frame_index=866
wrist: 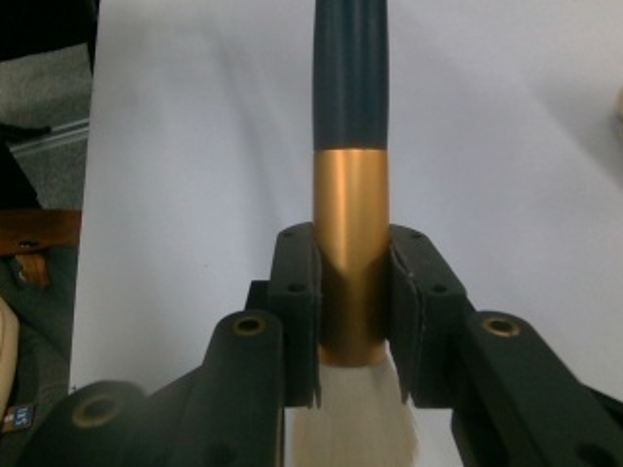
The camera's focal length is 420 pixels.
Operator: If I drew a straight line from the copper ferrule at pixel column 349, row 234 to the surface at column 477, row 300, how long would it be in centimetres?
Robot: 12.8 centimeters
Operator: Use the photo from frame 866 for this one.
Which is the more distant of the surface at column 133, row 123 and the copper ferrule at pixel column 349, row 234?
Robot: the surface at column 133, row 123
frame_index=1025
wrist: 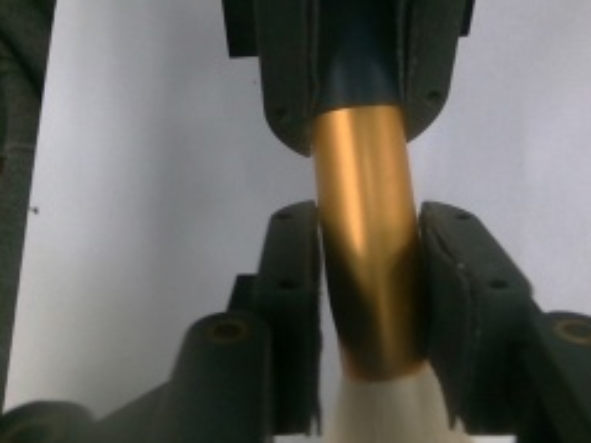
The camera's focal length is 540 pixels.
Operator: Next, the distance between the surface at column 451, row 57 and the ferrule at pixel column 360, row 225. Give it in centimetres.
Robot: 3.0 centimeters
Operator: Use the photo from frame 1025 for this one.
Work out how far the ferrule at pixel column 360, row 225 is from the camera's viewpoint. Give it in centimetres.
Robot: 8.3 centimeters
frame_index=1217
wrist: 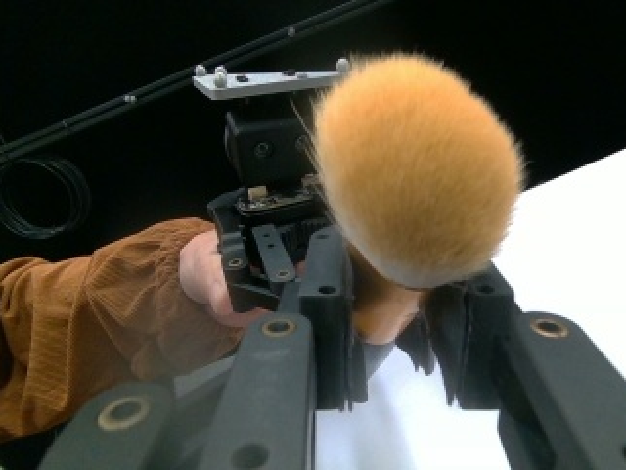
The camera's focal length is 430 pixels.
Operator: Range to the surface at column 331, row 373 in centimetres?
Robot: 7.7 centimeters
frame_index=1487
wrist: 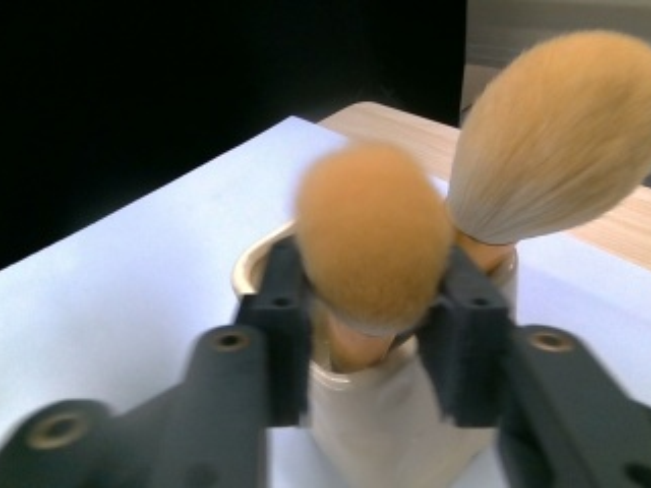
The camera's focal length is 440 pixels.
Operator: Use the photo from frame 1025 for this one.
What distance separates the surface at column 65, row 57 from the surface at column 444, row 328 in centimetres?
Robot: 14.2 centimeters
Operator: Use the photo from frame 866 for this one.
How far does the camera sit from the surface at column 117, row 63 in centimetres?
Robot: 31.1 centimeters
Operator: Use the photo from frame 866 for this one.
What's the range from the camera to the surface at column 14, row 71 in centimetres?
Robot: 148.5 centimeters
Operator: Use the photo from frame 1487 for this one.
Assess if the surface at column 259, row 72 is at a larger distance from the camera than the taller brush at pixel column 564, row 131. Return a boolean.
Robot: true
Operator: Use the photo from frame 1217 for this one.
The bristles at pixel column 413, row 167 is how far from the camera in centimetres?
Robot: 6.1 centimeters
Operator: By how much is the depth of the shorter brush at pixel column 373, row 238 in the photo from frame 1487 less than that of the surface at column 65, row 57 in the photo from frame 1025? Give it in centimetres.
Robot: 7.8 centimeters
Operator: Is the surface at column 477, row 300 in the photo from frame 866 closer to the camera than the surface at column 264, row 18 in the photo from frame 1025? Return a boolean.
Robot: false
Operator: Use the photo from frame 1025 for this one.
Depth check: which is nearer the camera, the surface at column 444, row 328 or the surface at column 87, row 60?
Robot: the surface at column 444, row 328
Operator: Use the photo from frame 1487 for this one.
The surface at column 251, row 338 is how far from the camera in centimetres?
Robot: 7.2 centimeters
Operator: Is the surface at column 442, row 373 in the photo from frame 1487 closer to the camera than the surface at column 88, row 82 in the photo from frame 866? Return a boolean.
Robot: true
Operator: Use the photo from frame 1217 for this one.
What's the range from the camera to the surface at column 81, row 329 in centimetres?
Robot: 33.5 centimeters
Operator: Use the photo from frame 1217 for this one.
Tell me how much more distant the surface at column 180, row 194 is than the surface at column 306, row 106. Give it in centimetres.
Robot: 95.2 centimeters
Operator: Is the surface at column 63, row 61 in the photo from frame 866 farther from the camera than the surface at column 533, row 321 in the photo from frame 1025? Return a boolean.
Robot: true
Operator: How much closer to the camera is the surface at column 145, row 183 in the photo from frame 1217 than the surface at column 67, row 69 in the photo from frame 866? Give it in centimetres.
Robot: 31.2 centimeters
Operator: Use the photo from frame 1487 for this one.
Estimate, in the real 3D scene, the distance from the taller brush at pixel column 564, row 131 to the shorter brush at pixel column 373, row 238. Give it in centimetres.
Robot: 4.7 centimeters
